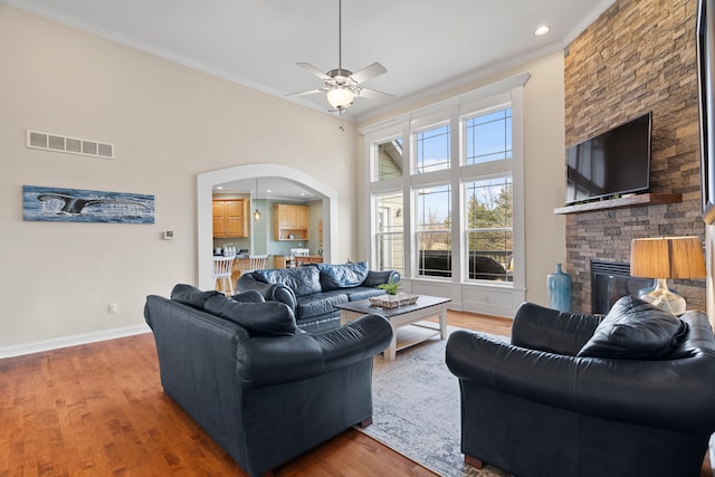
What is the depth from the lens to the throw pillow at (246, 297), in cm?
249.0
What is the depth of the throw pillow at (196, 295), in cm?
245.3
